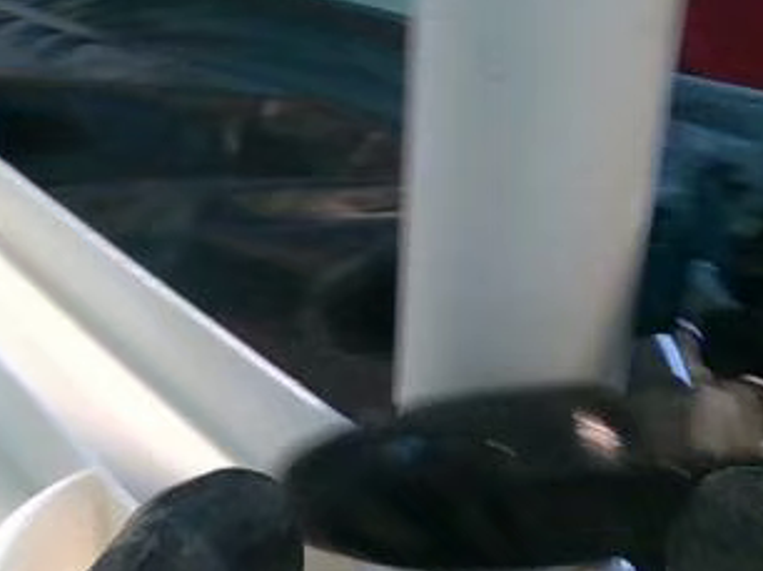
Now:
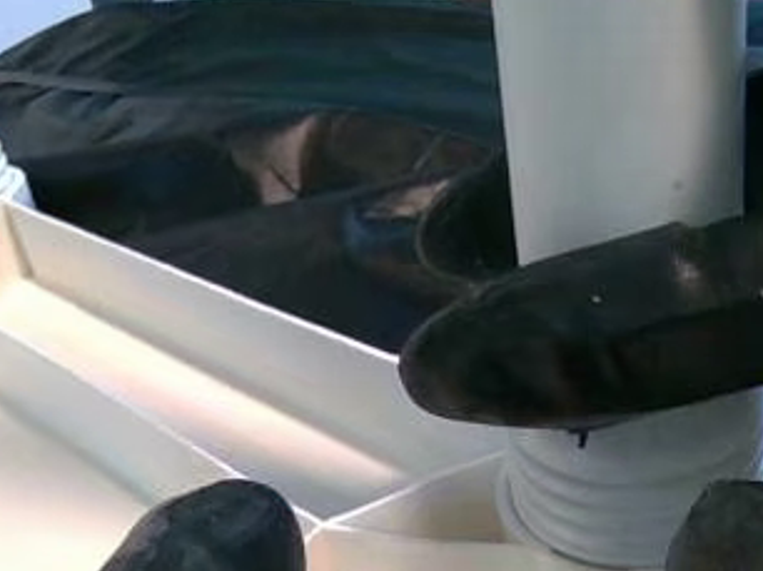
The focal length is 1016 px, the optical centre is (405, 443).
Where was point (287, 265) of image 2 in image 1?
[220, 239]
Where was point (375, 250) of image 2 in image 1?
[306, 241]
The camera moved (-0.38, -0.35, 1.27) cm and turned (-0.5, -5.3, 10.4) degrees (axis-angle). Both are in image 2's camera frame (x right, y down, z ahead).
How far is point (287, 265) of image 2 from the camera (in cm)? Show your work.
Match in image 1: (220, 239)
Lens distortion: small
With the camera's turn undone = (220, 239) rotated by (0.5, 5.3, -10.4) degrees = (281, 261)
Disparity in x = 281 - 287 = -6 px, too small to triangulate
Estimated depth ≈ 31.3 cm
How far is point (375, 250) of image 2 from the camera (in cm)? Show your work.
Match in image 1: (306, 241)
Lens distortion: small
With the camera's turn undone = (306, 241) rotated by (0.5, 5.3, -10.4) degrees = (364, 246)
Disparity in x = 364 - 375 = -11 px
Pixels from centre = 364 - 405 = -41 px
Depth = (focal length * move right - pixels from centre * move ahead) / disparity = (1016 * (-0.38) - (-41) * 1.27) / (-11) = (-386.08 - (-52.07)) / (-11) = -334.01 / (-11) = 30.4 cm
